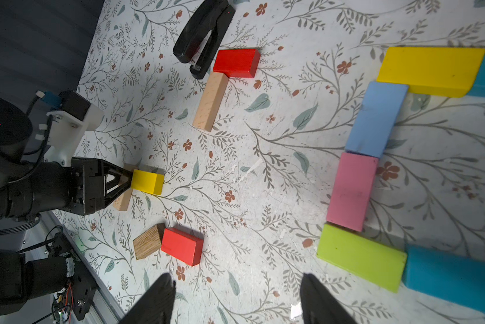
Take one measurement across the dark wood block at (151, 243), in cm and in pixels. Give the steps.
True size ≈ 3.4 cm
Edges: (144, 231), (156, 251)
Size in the image = √((156 − 144)² + (251 − 231)²) = 23 px
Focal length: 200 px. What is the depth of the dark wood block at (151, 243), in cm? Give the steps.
Distance = focal length × true size / size in the image = 200 × 3.4 / 23 = 29.6 cm
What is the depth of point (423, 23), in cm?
17.6
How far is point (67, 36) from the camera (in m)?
0.52
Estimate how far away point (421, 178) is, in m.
0.16
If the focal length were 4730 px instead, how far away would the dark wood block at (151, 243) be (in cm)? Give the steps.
Distance = focal length × true size / size in the image = 4730 × 3.4 / 23 = 699.2 cm
